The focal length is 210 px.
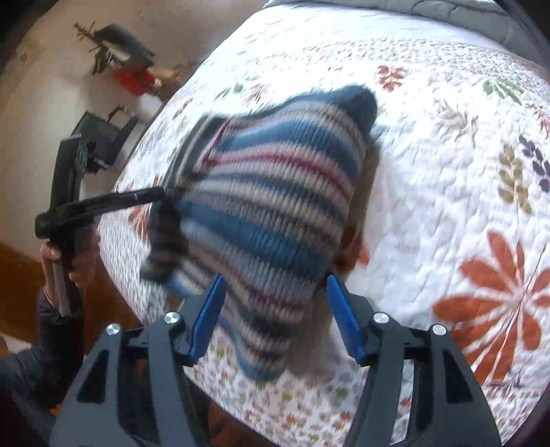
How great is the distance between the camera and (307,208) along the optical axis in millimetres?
152

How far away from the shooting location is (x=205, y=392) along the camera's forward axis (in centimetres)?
21.2

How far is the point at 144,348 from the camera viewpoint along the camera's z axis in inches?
2.37

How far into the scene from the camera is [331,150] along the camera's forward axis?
0.157m

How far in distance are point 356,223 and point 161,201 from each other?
23.2 cm

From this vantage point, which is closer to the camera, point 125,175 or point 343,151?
point 343,151

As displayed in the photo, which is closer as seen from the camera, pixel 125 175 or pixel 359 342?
pixel 359 342

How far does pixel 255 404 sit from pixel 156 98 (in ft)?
7.754

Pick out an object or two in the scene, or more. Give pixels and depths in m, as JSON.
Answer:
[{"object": "sweater", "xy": [268, 193], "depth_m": 0.159}]

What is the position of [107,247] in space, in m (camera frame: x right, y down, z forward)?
(-0.498, 0.065, 0.471)

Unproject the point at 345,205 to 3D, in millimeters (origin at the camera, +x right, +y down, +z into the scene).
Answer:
(56, -16, 164)

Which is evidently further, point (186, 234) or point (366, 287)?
point (186, 234)

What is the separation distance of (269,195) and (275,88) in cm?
32.9

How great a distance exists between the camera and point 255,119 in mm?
233

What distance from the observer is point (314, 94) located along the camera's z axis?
18.2 centimetres

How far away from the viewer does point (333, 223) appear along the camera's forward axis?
0.513ft

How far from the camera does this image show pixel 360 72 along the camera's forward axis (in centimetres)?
28.1

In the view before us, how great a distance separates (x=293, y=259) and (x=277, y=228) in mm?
25
